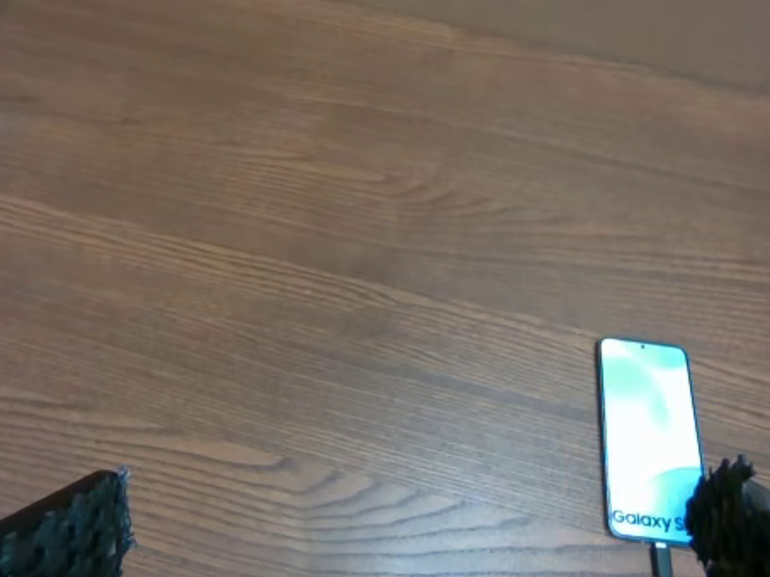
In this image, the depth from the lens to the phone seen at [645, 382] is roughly 44.7 cm.
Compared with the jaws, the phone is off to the right.
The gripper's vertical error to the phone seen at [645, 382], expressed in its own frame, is 17.9 cm down.
